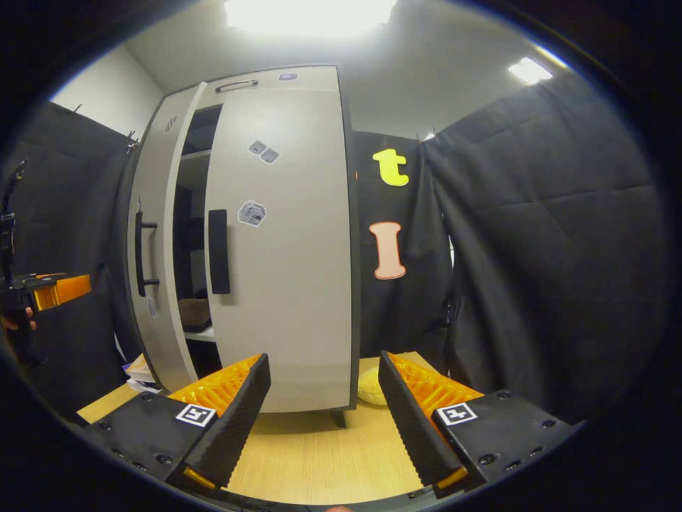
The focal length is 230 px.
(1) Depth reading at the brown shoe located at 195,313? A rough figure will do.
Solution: 41 cm.
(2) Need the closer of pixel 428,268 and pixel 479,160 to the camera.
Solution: Pixel 479,160.
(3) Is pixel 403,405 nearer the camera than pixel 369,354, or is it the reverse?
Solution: Pixel 403,405.
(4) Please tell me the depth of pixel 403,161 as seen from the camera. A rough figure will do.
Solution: 120 cm.
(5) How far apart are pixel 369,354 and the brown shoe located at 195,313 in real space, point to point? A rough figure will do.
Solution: 93 cm.
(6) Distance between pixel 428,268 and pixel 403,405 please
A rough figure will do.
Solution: 111 cm.
